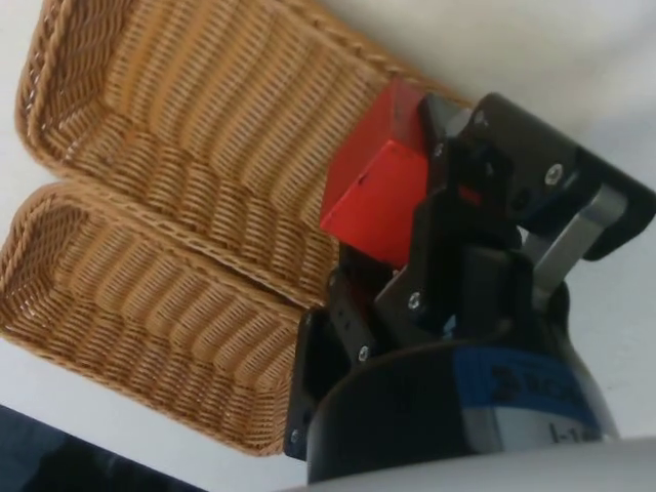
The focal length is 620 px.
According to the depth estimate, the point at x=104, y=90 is 16.5 in from the camera.
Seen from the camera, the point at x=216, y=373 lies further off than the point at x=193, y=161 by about 6.2 in.
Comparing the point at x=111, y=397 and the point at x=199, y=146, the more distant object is the point at x=111, y=397.
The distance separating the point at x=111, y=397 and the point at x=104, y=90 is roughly 14.8 in.
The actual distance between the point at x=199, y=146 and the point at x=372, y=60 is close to 6.1 in.
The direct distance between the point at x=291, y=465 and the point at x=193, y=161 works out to 16.4 in.
